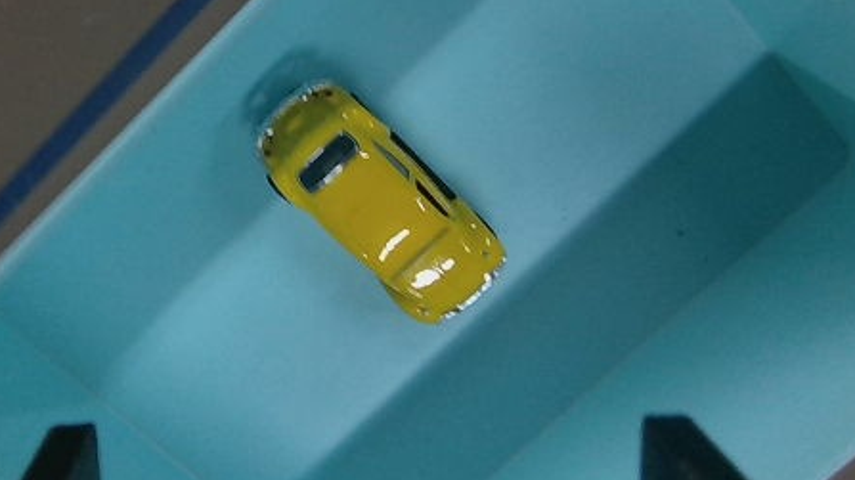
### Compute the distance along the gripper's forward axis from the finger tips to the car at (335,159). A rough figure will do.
roughly 6 inches

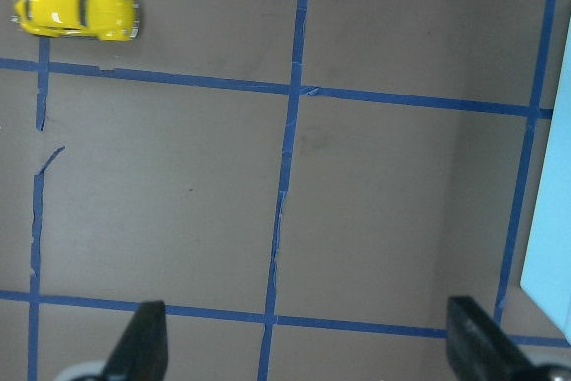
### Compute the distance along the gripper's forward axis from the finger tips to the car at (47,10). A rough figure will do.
roughly 11 inches

